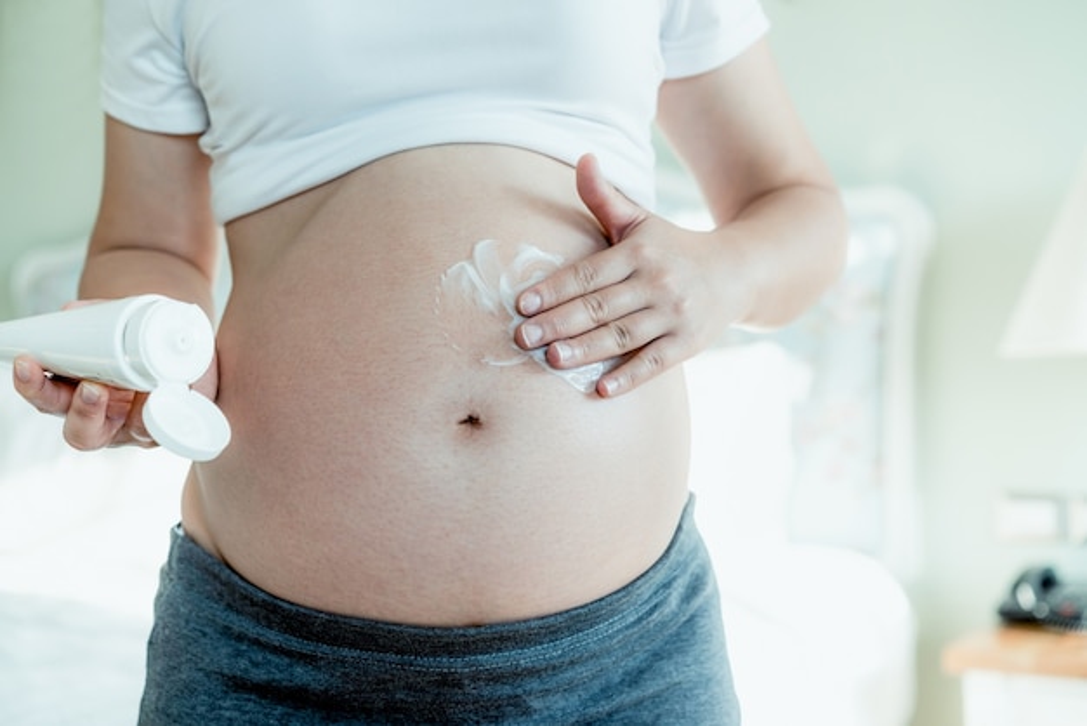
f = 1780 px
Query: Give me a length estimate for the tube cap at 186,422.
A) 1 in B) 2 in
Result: B
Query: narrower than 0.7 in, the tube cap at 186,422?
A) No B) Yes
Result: A
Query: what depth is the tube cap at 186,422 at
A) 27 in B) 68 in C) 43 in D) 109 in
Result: C
